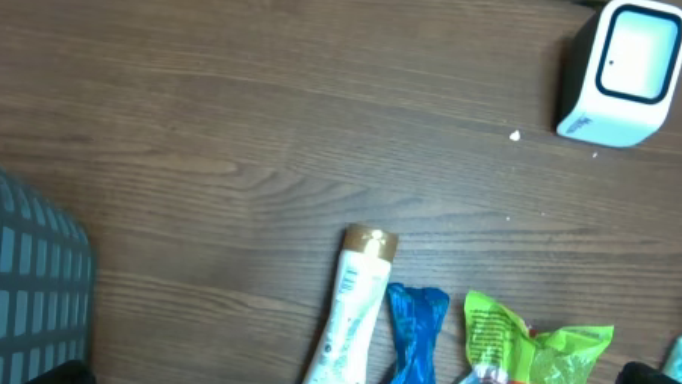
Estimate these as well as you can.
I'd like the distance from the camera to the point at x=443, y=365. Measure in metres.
0.463 m.

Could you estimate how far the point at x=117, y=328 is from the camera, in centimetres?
44.9 cm, roughly.

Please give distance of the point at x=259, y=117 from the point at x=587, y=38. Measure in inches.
approx 13.1 in

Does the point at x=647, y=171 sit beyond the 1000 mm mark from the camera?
No

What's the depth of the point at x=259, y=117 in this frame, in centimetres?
50.3 cm from the camera.

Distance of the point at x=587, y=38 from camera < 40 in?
Yes

